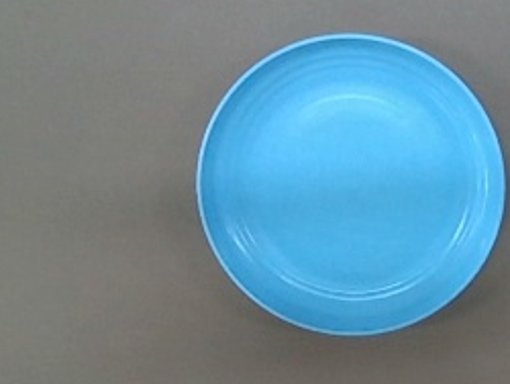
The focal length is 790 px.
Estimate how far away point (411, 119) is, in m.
0.51
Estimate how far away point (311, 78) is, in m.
0.50
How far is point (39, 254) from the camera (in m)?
0.54
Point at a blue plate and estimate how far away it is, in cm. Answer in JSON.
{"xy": [351, 160], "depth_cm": 51.7}
